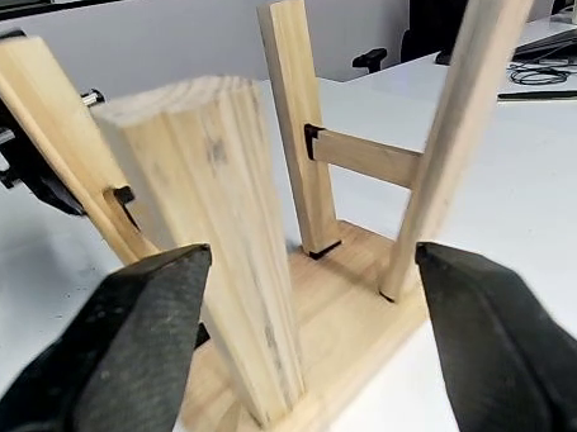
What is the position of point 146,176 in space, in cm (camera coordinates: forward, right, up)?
(12.0, -4.2, 1.2)

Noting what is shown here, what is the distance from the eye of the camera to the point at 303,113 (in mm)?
281

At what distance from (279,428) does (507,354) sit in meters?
0.206

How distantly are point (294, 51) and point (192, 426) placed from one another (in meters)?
0.249

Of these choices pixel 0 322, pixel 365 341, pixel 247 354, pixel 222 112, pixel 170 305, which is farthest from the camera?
pixel 0 322

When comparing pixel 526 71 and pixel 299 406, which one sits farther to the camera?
pixel 526 71

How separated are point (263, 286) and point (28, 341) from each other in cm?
30.0

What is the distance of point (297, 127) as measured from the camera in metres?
0.282

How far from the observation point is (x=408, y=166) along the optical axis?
0.240m

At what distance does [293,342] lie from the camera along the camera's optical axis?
0.687 feet

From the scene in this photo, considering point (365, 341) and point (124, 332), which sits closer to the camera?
point (124, 332)

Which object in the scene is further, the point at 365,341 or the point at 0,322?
the point at 0,322

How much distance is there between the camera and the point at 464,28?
0.582 feet

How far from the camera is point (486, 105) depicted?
0.656 feet

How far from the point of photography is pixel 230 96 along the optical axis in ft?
0.418

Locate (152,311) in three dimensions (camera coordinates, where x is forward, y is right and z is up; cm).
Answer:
(7.4, -2.5, -1.8)

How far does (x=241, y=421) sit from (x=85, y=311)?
7.88 inches

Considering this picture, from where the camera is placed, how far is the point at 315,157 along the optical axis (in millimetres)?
290

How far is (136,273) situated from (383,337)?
22.6cm

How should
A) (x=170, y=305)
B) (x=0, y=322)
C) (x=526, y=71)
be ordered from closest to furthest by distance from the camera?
1. (x=170, y=305)
2. (x=0, y=322)
3. (x=526, y=71)

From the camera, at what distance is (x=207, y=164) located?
0.427ft

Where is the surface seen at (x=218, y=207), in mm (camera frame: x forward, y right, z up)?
(140, -24, 3)
